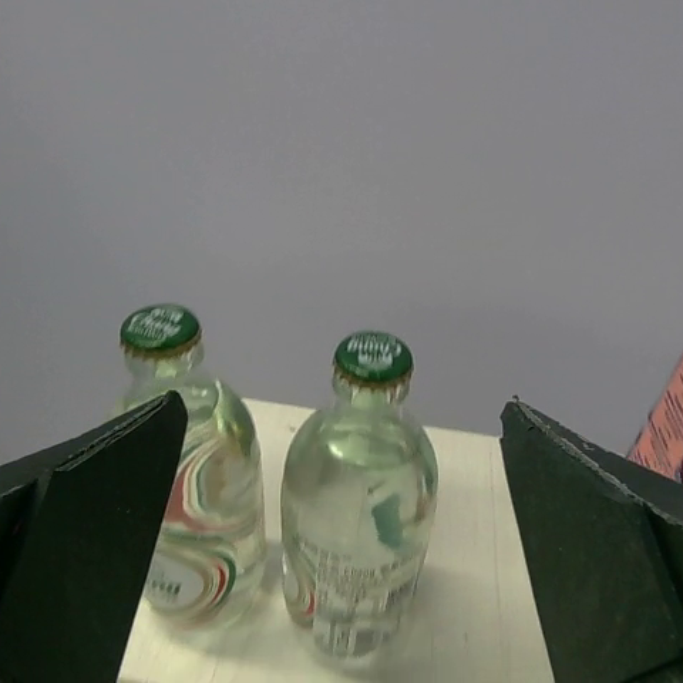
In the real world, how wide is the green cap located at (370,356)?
0.026 m
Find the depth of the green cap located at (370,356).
0.188 m
